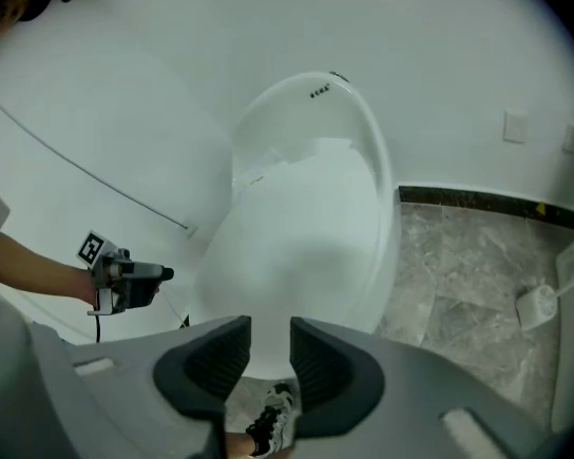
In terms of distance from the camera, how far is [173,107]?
64.3 cm

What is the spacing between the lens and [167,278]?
0.26 m

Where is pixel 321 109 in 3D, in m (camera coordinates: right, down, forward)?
(0.080, -0.268, 0.310)

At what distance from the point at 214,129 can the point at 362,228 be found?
3.451 feet

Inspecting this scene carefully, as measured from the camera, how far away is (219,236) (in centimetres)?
38.1

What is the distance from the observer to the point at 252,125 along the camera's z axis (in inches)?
15.77

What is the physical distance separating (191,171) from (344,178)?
0.86 meters

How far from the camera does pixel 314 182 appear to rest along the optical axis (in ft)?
0.97

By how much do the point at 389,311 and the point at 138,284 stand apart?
2.290 ft

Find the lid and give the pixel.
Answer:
[301, 232]

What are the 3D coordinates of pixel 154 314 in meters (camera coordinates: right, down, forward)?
(-0.762, 0.493, 0.665)

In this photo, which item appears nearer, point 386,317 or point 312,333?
point 312,333

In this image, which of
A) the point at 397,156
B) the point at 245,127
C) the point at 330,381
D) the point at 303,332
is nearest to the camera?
the point at 330,381

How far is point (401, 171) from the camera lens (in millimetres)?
586

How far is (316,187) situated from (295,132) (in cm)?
19.4

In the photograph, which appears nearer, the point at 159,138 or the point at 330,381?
the point at 330,381

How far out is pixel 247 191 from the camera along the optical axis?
0.43 m

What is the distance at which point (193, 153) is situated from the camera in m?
0.78
